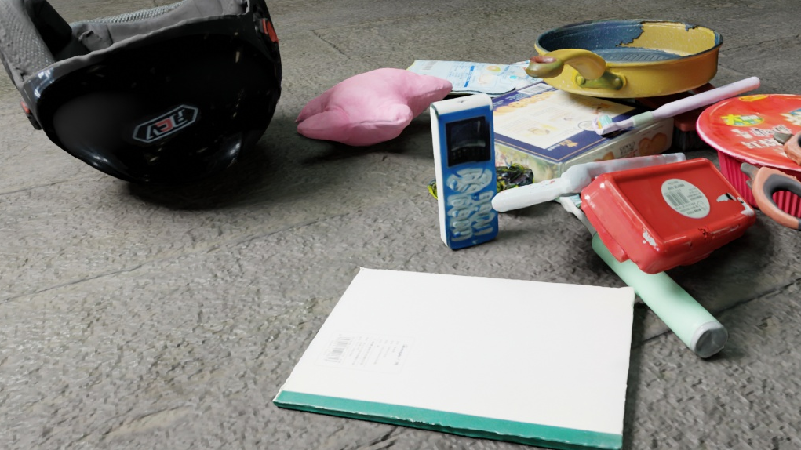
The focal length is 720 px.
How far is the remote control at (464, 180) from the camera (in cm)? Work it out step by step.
Opposite edges: (460, 96), (470, 246)
Actual span across the view ≈ 12.1 cm
Span in pixels = √((470 - 460)² + (246 - 96)²) = 150 px
Depth = focal length · actual span / span in pixels = 720 · 12.1 / 150 = 58.1 cm
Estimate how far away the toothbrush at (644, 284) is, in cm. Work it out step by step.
Opposite edges: (564, 196), (720, 351)
Actual span across the view ≈ 16.8 cm
Span in pixels = √((720 - 564)² + (351 - 196)²) = 220 px
Depth = focal length · actual span / span in pixels = 720 · 16.8 / 220 = 55.0 cm
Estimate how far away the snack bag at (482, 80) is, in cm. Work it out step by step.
Opposite edges: (407, 69), (525, 71)
Actual span across the view ≈ 15.4 cm
Span in pixels = √((525 - 407)² + (71 - 69)²) = 118 px
Depth = focal length · actual span / span in pixels = 720 · 15.4 / 118 = 94.0 cm
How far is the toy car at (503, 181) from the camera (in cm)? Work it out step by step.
Opposite edges: (429, 193), (532, 172)
Actual span across the view ≈ 9.7 cm
Span in pixels = √((532 - 429)² + (193 - 172)²) = 105 px
Depth = focal length · actual span / span in pixels = 720 · 9.7 / 105 = 66.5 cm
